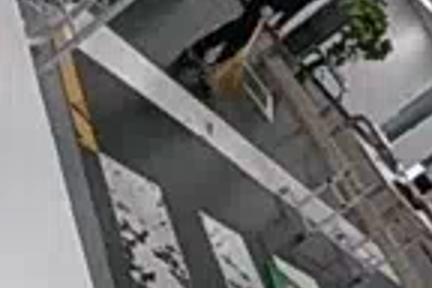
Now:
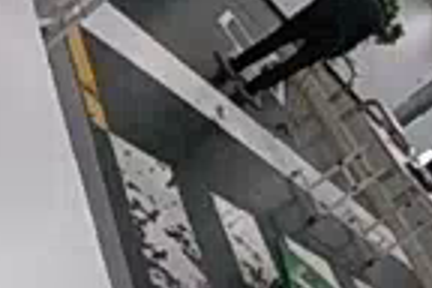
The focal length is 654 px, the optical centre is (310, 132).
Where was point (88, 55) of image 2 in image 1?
[78, 75]
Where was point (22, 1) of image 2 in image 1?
[13, 26]
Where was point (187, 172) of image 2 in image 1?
[176, 192]
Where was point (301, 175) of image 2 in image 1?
[289, 192]
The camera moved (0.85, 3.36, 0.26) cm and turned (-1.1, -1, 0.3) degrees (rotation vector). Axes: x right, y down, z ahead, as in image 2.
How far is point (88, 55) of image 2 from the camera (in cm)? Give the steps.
In image 1: (78, 75)
Lens distortion: small
Corrected for the turn = (78, 75) rotated by (1.1, 1, -0.3) degrees = (90, 64)
Shift in y = 64 − 55 = 9 px, too small to triangulate
Depth by eye ≈ 311.2 cm
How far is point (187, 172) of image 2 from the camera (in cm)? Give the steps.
In image 1: (176, 192)
Lens distortion: small
Corrected for the turn = (176, 192) rotated by (1.1, 1, -0.3) degrees = (188, 180)
Shift in y = 180 − 172 = 8 px, too small to triangulate
Depth by eye ≈ 322.8 cm
